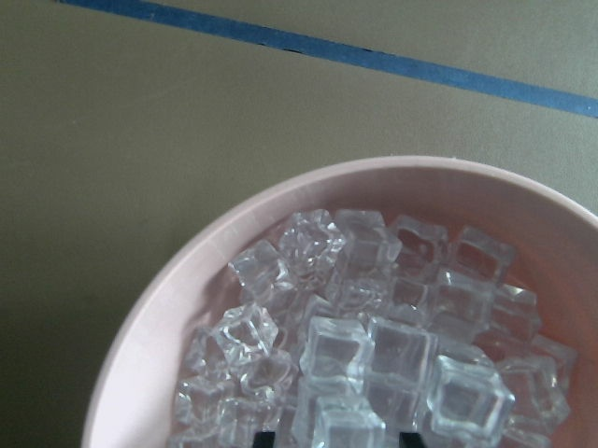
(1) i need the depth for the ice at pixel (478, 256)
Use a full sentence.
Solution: The z-distance from the camera to the ice at pixel (478, 256) is 18.1cm.
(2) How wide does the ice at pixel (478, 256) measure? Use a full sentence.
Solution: The physical width of the ice at pixel (478, 256) comes out to 2.5cm.
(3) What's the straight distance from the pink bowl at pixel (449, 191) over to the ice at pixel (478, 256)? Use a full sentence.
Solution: Taking depth into account, the pink bowl at pixel (449, 191) and the ice at pixel (478, 256) are 4.3cm apart.
